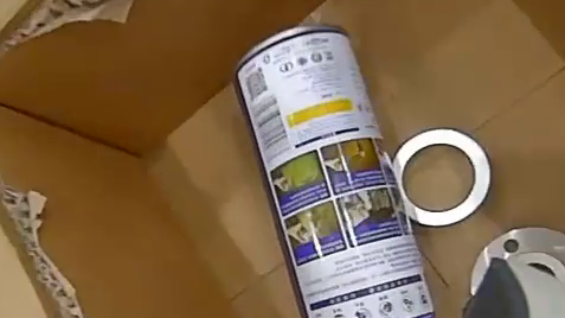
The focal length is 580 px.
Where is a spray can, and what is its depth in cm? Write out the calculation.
Pixel: (351, 252)
Edges: (281, 242), (402, 207)
Size in the image = √((402 − 281)² + (242 − 207)²) = 126 px
Real size ≈ 6.0 cm
Depth = focal length × real size ÷ size in the image = 580 × 6.0 ÷ 126 = 27.6 cm
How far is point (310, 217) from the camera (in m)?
0.275
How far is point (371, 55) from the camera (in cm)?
32.8
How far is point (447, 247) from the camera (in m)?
0.309
